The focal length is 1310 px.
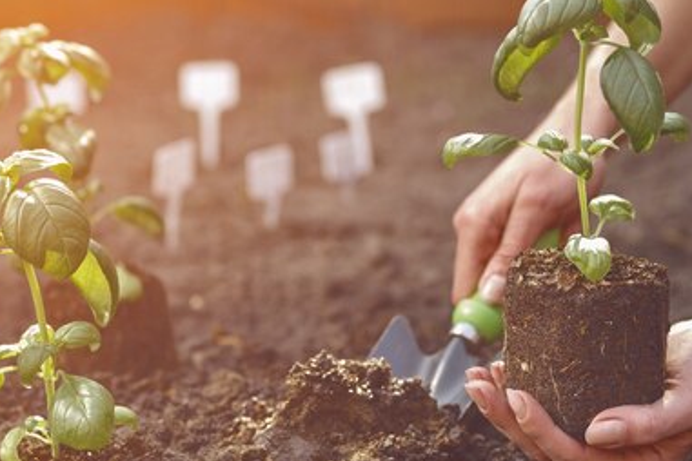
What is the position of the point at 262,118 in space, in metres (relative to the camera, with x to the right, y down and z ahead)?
(-0.34, -0.46, 5.38)

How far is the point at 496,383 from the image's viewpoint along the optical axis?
2040mm

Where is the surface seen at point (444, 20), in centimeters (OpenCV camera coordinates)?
(47, -100, 629)

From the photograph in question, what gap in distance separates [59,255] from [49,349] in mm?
177

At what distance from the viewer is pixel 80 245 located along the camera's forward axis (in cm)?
177

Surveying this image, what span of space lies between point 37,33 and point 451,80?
11.3 feet

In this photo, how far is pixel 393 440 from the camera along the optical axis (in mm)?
2084

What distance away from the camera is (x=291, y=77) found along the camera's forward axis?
19.3 feet

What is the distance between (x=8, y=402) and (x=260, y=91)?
3.45 meters

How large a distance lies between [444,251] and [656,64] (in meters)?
1.35

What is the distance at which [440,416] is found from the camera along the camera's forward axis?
2.18 meters

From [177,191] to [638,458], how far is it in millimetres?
1868

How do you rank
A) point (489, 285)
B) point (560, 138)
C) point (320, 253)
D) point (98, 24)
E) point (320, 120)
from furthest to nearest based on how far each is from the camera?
1. point (98, 24)
2. point (320, 120)
3. point (320, 253)
4. point (489, 285)
5. point (560, 138)

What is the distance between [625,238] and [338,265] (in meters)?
0.85

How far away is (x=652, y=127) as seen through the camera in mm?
1760

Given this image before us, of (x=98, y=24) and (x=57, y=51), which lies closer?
(x=57, y=51)

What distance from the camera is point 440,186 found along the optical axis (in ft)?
15.0

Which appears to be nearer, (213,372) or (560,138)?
(560,138)

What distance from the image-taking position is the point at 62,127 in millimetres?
2391

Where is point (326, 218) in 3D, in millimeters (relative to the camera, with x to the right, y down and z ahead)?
(-65, -38, 4236)

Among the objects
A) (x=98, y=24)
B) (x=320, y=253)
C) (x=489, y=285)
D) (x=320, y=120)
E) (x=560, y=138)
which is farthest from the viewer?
(x=98, y=24)

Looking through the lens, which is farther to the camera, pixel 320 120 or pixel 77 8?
pixel 77 8

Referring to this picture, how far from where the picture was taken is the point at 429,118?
530 centimetres
